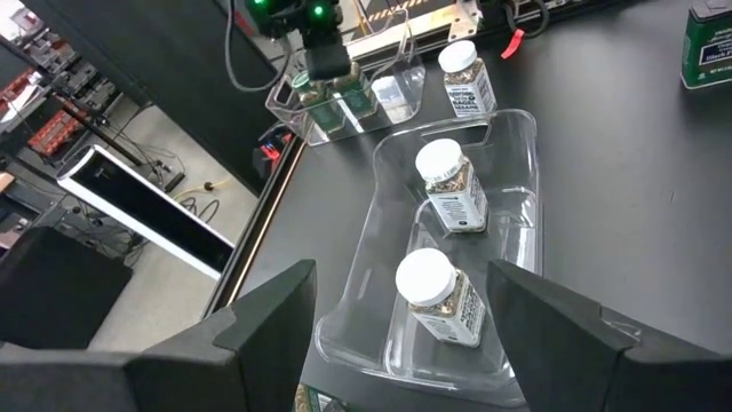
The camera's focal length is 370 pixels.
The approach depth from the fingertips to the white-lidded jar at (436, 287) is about 143 mm.
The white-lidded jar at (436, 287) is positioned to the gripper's right.
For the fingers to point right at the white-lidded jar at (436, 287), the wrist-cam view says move down.
